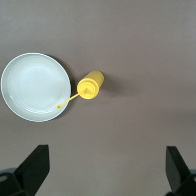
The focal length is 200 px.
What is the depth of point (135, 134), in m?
0.60
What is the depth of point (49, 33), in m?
0.56
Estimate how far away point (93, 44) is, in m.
0.56
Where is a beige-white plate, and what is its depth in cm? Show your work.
Pixel: (36, 86)
Edge pixels: (0, 87), (70, 87)
Size in pixels = 70 − 0 = 70 px
Actual size ≈ 19.9 cm
Distance = focal length × actual size / size in pixels = 200 × 19.9 / 70 = 56.9 cm
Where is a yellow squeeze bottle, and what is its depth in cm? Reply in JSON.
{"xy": [91, 85], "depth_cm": 43.3}
